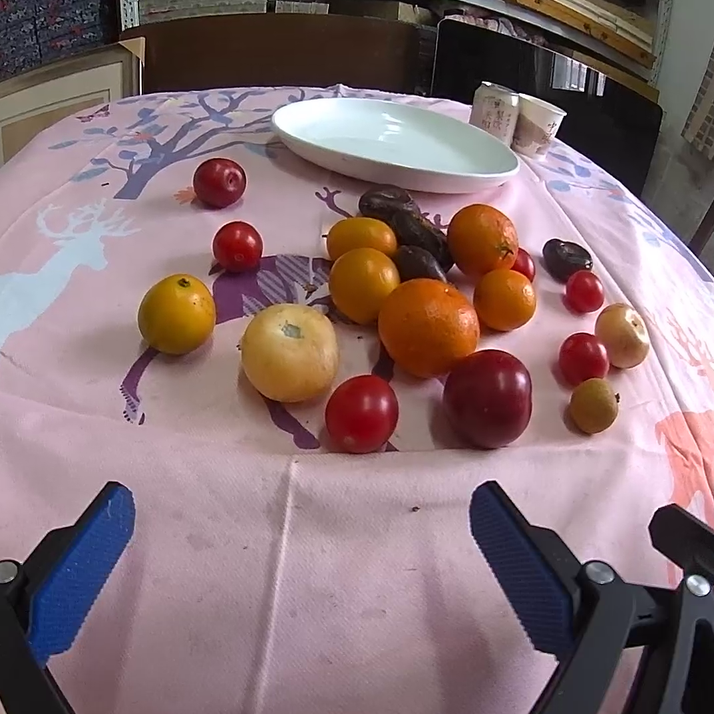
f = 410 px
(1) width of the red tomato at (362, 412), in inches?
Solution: approx. 1 in
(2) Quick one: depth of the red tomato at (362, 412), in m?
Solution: approx. 0.15 m
